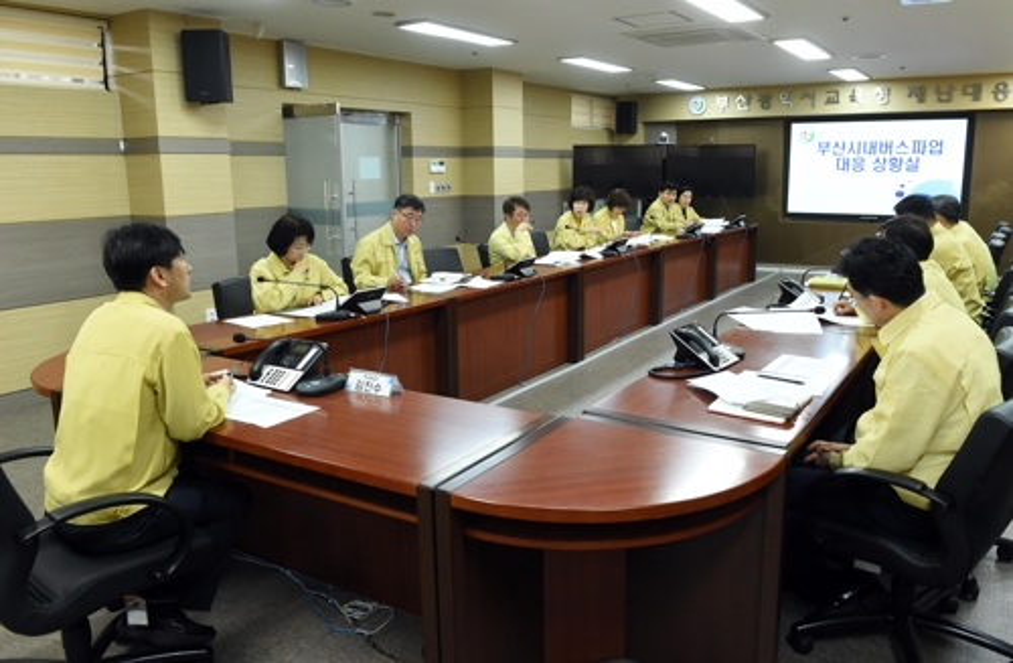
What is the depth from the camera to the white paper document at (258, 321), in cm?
358.0
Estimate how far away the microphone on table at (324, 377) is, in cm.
243.2
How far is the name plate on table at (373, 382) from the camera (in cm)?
244.3
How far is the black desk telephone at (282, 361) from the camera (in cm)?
254.5
